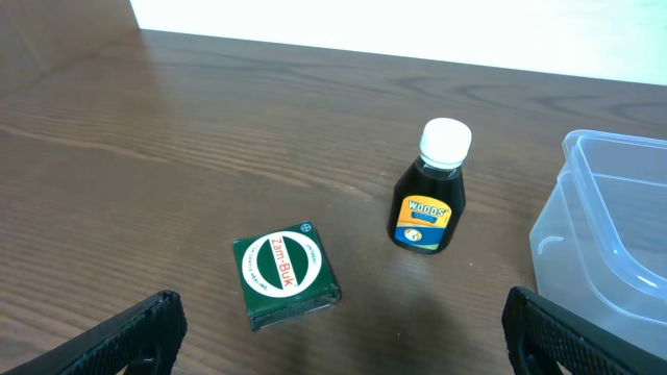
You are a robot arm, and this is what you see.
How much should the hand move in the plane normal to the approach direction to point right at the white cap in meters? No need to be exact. Right by 0.07 m, up by 0.01 m.
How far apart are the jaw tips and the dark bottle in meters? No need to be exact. 0.16 m.
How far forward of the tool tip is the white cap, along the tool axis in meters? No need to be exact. 0.14 m.
